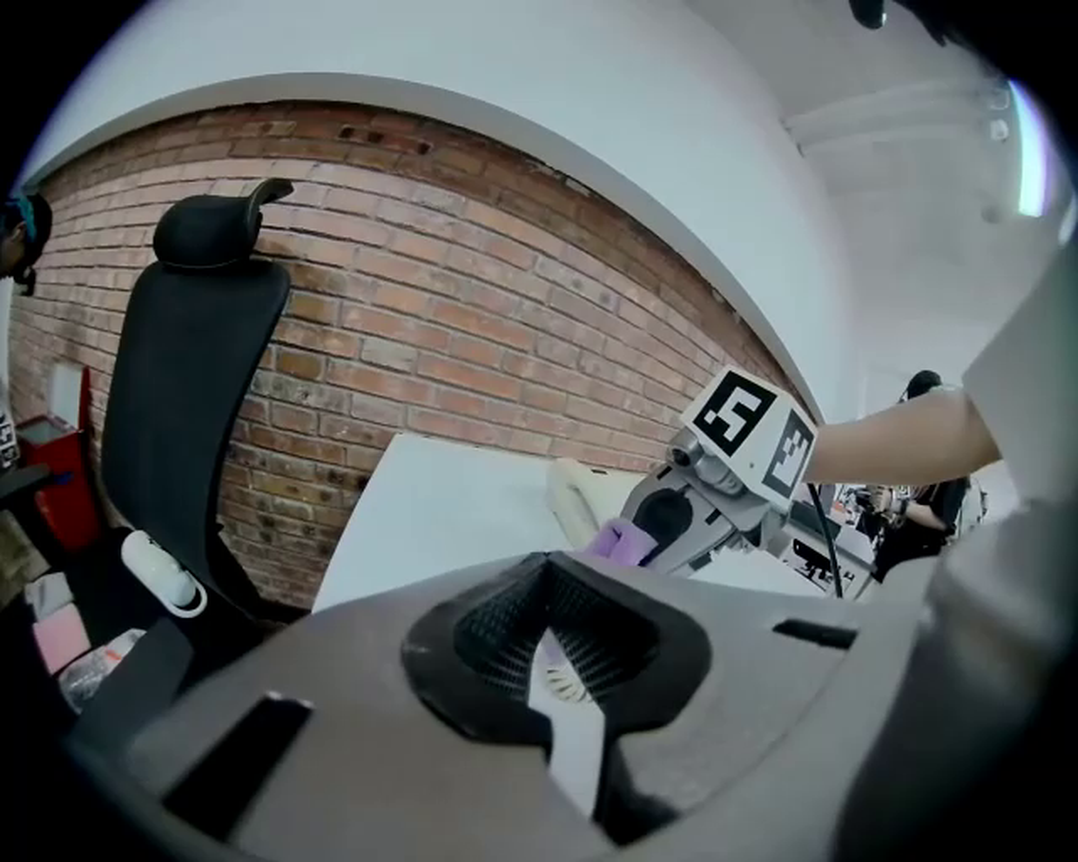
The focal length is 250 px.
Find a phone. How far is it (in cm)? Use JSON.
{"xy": [576, 494], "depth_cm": 34.4}
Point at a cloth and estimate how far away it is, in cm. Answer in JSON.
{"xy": [620, 541], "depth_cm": 17.2}
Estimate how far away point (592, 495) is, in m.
0.325
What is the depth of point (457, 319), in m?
0.499
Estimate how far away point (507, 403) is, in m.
0.593
